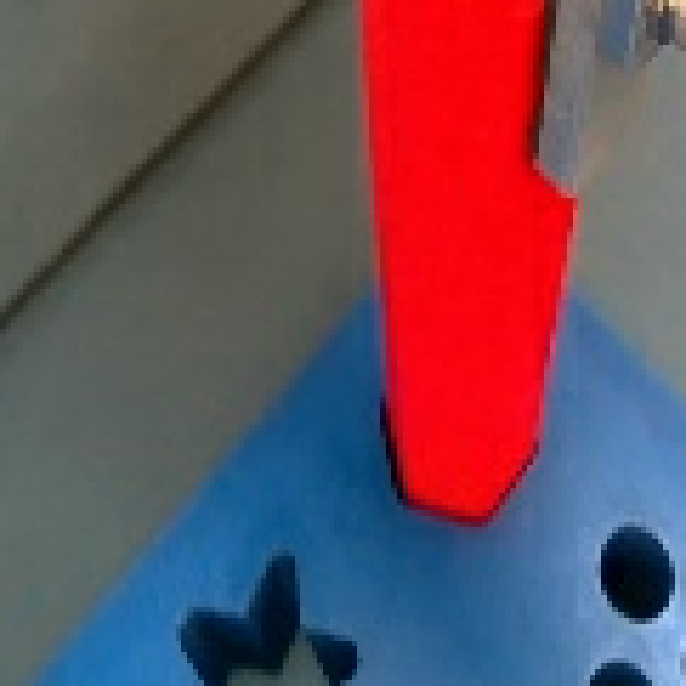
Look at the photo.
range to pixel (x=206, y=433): 306 mm
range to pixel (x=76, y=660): 235 mm
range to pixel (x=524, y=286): 157 mm
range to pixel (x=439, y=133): 135 mm
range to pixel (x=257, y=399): 308 mm
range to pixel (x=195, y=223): 338 mm
